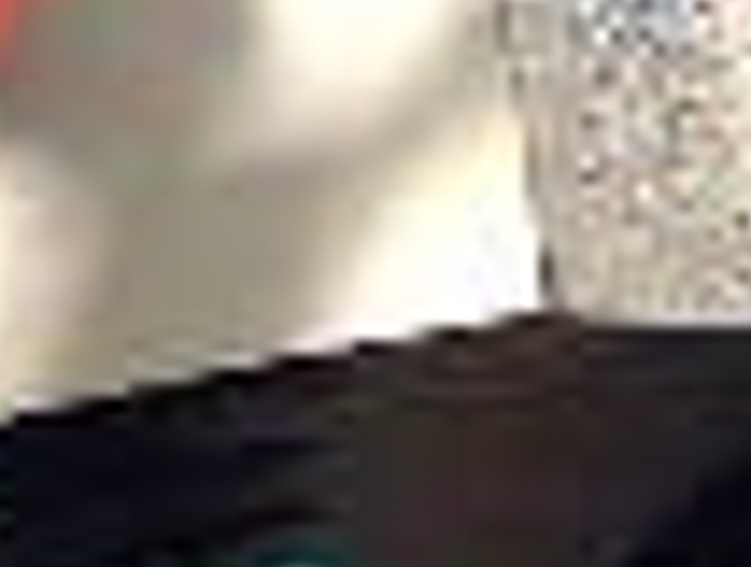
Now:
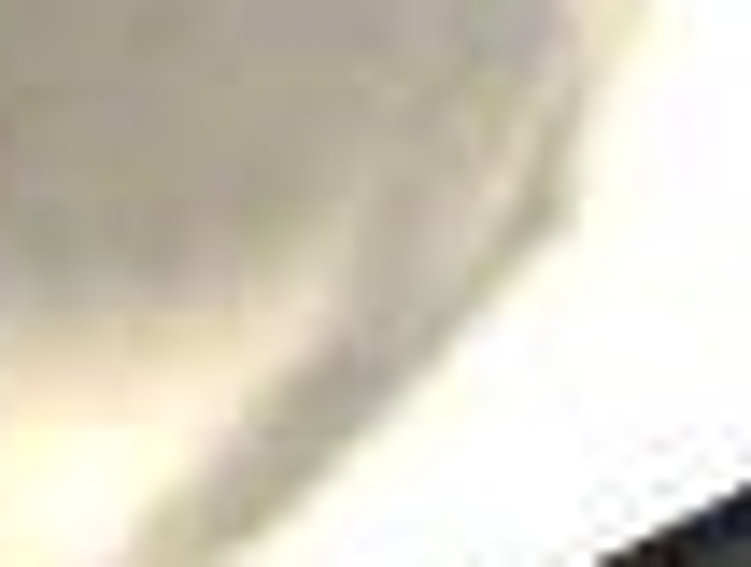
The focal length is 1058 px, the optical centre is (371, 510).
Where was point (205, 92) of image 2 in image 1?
[263, 129]
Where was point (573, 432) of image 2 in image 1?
[392, 272]
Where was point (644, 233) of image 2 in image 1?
[426, 200]
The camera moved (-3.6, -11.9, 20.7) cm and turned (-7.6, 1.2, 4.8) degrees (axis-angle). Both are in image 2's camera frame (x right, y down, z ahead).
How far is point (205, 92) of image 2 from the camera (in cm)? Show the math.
Same point in image 1: (263, 129)
Lens distortion: too large to triangulate
Depth: about 10.8 cm
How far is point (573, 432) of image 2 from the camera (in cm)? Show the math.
Same point in image 1: (392, 272)
Lens distortion: small
Without the rotation = (392, 272) rotated by (7.6, -1.2, -4.8) degrees = (343, 119)
Parallax in y = 119 - 432 = -313 px
Pixels from centre = 119 - 510 = -391 px
Depth = (focal length * move down - pixels from centre * move ahead) / parallax = (1058 * (-11.9) - (-391) * 20.7) / (-313) = (-12590.2 - (-8093.7)) / (-313) = -4496.5 / (-313) = 14.4 cm
